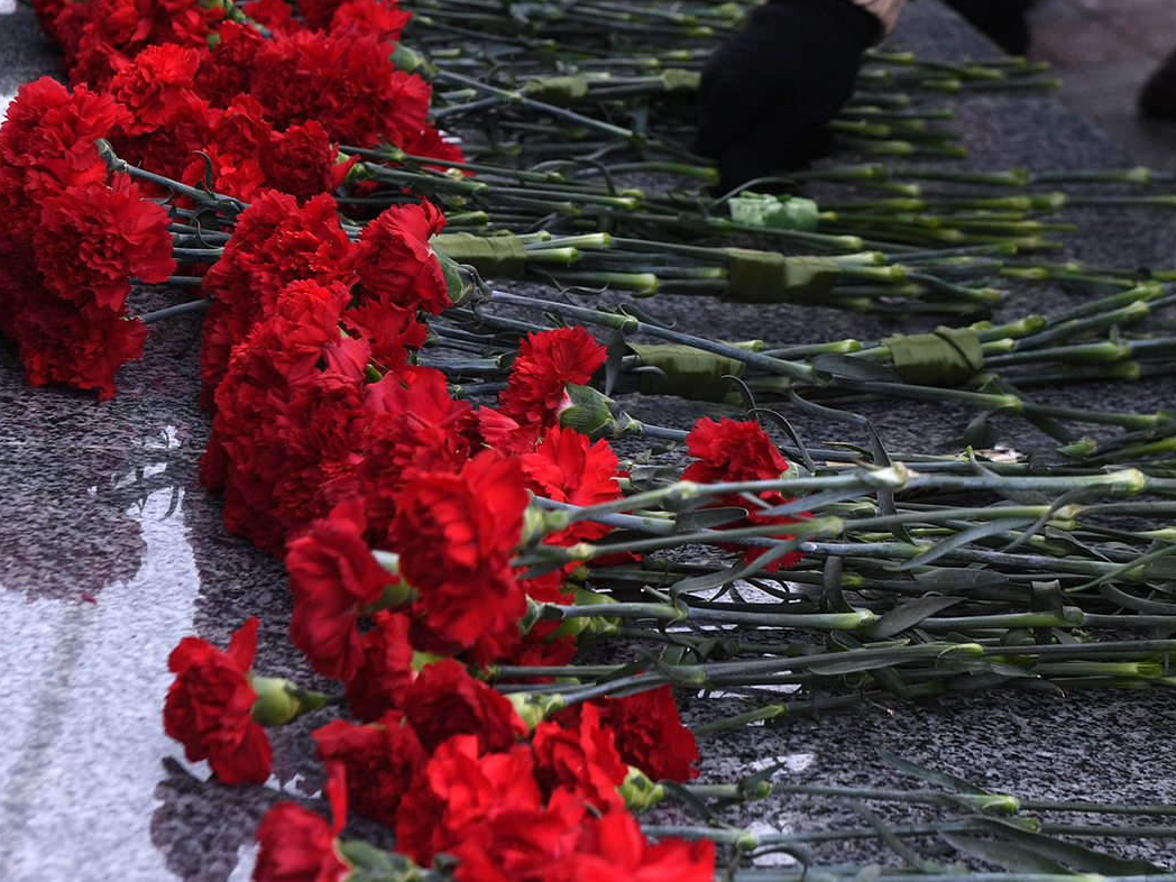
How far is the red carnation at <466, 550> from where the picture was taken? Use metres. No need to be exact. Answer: 0.86 metres
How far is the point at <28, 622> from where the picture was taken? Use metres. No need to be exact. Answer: 1.01 metres
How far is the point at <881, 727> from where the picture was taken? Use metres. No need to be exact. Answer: 1.02 metres
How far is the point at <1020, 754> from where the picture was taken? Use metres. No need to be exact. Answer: 1.02 metres
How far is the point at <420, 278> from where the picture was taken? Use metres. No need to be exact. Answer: 1.05 metres
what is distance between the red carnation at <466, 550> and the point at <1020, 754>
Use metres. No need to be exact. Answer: 0.30 metres
